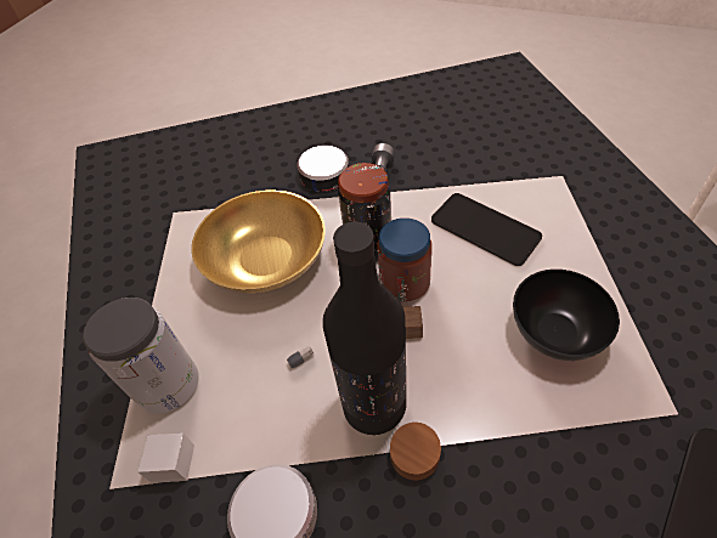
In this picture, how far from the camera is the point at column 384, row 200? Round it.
0.66m
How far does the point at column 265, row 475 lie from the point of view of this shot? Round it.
0.55m
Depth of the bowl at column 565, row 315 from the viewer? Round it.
0.66m
